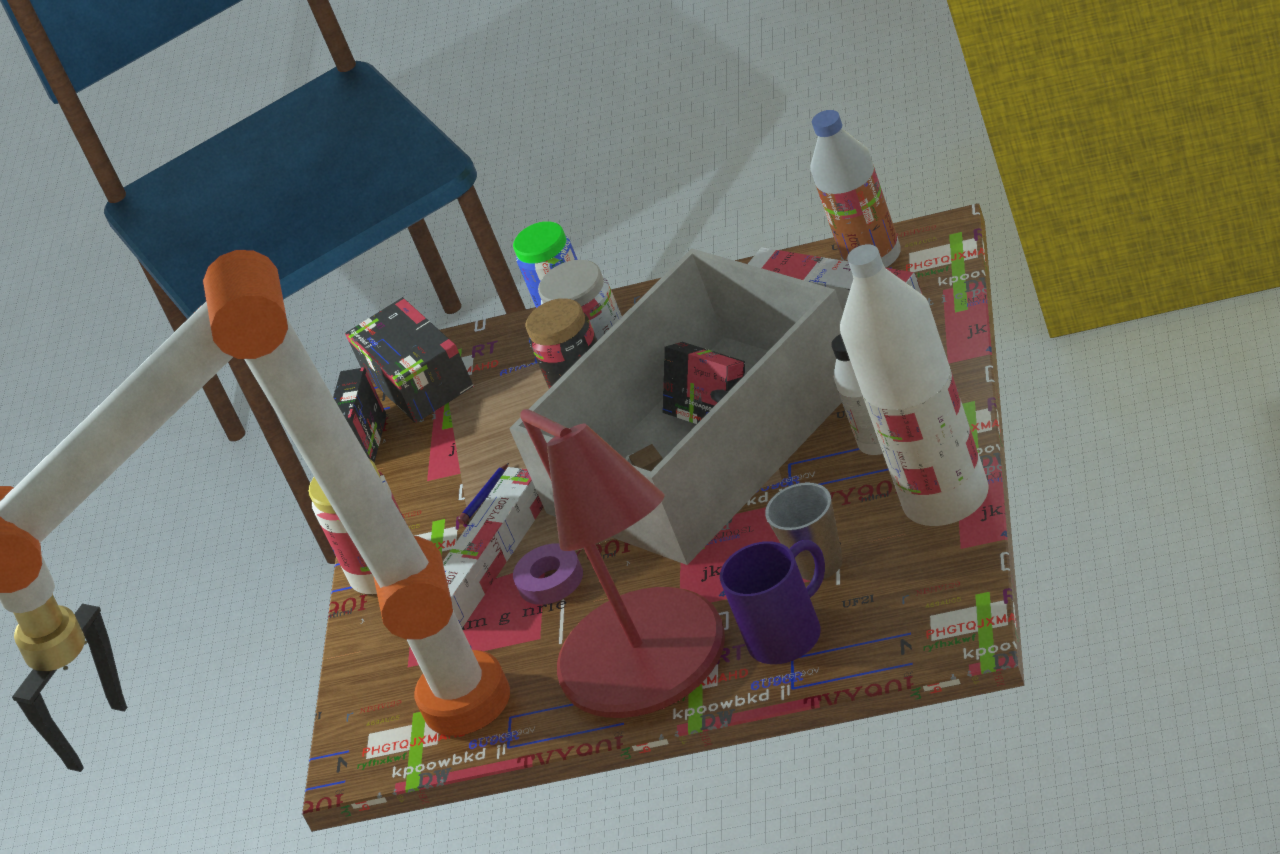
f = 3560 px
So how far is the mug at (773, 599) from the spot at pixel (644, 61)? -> about 2.50 metres
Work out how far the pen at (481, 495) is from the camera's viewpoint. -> about 3.73 metres
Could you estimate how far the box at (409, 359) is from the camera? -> about 3.86 metres
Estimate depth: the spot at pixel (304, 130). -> about 5.01 metres
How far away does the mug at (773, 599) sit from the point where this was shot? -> about 3.36 metres
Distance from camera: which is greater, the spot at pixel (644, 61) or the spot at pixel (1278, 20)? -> the spot at pixel (644, 61)
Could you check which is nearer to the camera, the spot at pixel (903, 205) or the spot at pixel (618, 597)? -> the spot at pixel (618, 597)
